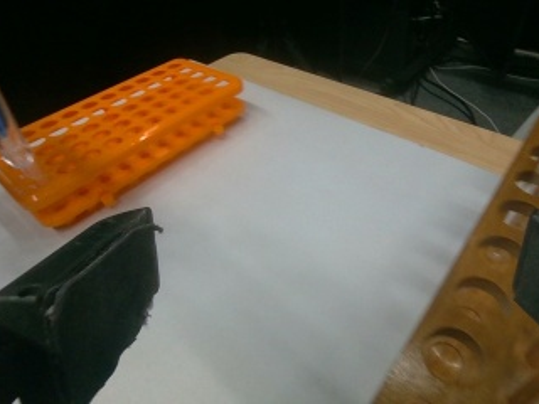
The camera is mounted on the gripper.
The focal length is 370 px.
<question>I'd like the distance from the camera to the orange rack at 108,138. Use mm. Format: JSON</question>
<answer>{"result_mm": 341}</answer>
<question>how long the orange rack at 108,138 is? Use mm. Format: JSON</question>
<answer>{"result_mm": 234}</answer>
